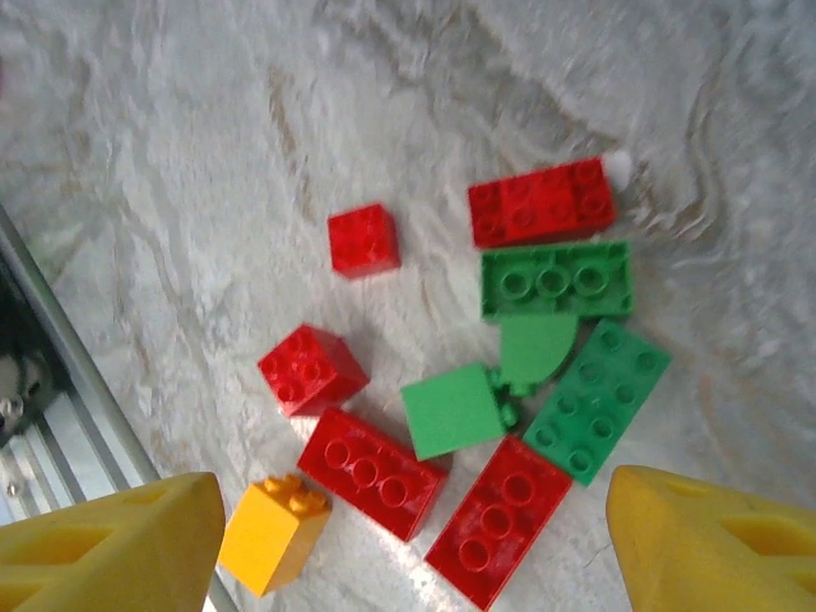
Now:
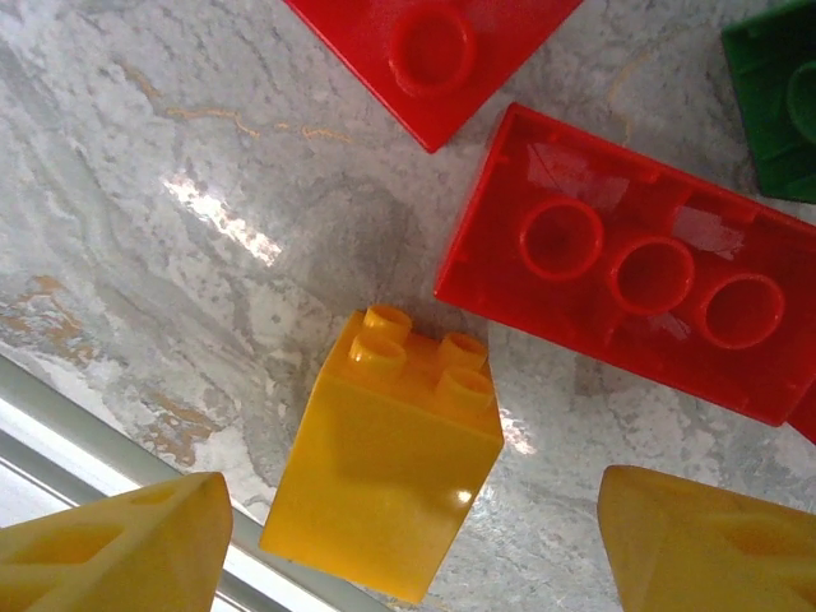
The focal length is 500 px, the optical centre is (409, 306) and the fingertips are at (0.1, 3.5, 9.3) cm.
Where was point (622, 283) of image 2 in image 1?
[358, 474]
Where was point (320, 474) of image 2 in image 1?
[240, 532]
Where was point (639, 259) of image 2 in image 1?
[365, 466]
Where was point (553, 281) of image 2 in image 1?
[334, 468]
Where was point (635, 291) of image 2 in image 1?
[361, 477]
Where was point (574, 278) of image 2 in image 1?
[340, 468]
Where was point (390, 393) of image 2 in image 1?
[272, 498]
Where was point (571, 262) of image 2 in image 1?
[340, 462]
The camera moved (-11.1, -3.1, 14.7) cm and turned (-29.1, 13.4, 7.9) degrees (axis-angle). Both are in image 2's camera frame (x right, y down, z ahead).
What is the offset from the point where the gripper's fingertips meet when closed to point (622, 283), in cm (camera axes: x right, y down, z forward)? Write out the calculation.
Match in image 1: (358, 474)
Lens distortion: small
With the camera's turn undone = (358, 474) rotated by (29.1, -13.4, -7.9) degrees = (244, 228)
Parallax in x = 244 - 622 = -378 px
Pixels from centre = 244 - 409 = -165 px
Depth = (focal length × move right - pixels from centre × move ahead) / parallax = (500 × (-11.1) - (-165) × 14.7) / (-378) = (-5550 - (-2425.5)) / (-378) = -3124.5 / (-378) = 8.3 cm
Right of the camera = (x - centre x) × depth / focal length = (622 - 409) × 8.3 / 500 = 3.5 cm
Down from the camera = (y - centre y) × depth / focal length = (283 - 306) × 8.3 / 500 = -0.4 cm
From the fingertips = (right, down, depth) - fingertips = (3.5, -0.4, 8.3) - (0.1, 3.5, 9.3) = (3.4, -3.9, -1.0) cm
Would the fingertips close on that exact spot? no
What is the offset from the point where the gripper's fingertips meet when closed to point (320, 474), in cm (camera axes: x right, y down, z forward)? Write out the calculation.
Match in image 1: (240, 532)
Lens distortion: small
With the camera's turn undone = (240, 532) rotated by (29.1, -13.4, -7.9) degrees = (137, 301)
Parallax in x = 137 - 320 = -183 px
Pixels from centre = 137 - 409 = -272 px
Depth = (focal length × move right - pixels from centre × move ahead) / parallax = (500 × (-11.1) - (-272) × 14.7) / (-183) = (-5550 - (-3998.4)) / (-183) = -1551.6 / (-183) = 8.5 cm
Right of the camera = (x - centre x) × depth / focal length = (320 - 409) × 8.5 / 500 = -1.5 cm
Down from the camera = (y - centre y) × depth / focal length = (474 - 306) × 8.5 / 500 = 2.9 cm
From the fingertips = (right, down, depth) - fingertips = (-1.5, 2.9, 8.5) - (0.1, 3.5, 9.3) = (-1.6, -0.6, -0.8) cm
Would the fingertips close on that exact spot? maybe
